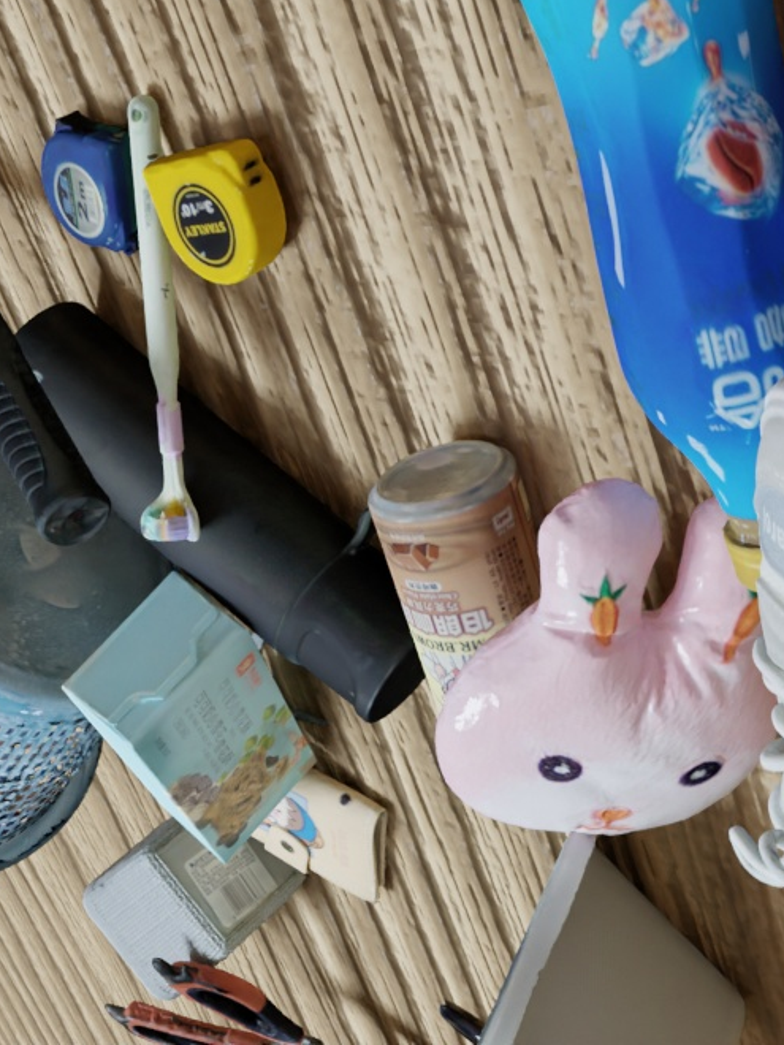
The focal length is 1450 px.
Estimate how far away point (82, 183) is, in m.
0.632
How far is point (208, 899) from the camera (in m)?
0.849
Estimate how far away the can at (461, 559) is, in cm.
56.9
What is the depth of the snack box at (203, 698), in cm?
70.6
